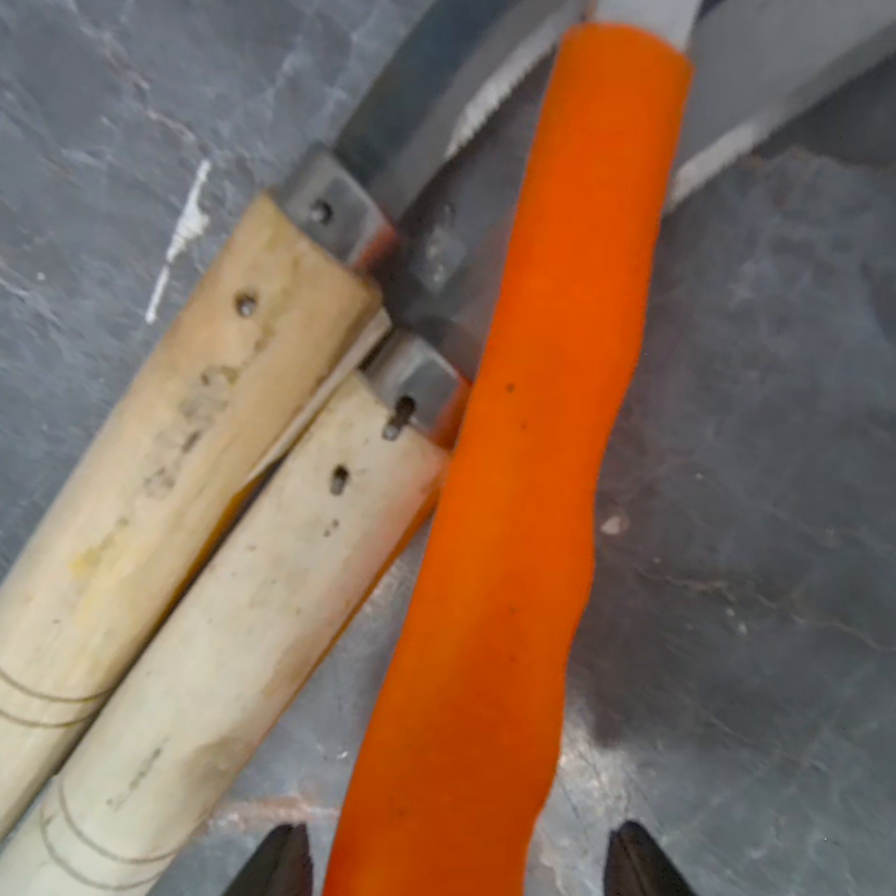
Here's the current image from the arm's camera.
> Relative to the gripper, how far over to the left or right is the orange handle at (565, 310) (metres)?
Right by 0.012 metres
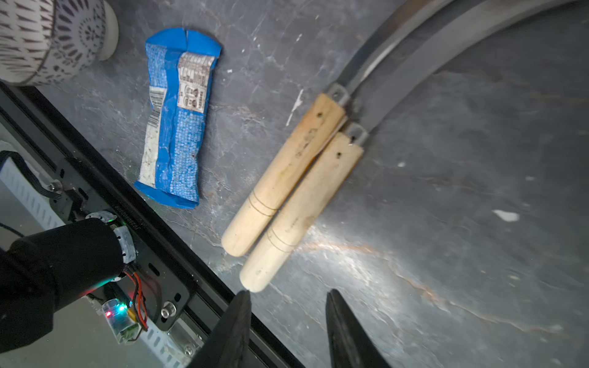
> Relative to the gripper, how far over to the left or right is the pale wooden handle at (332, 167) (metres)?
Right by 0.026 metres
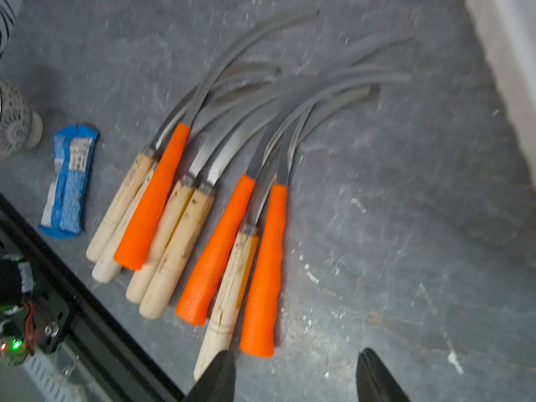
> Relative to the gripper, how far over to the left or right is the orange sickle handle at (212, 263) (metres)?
Left by 0.083 metres
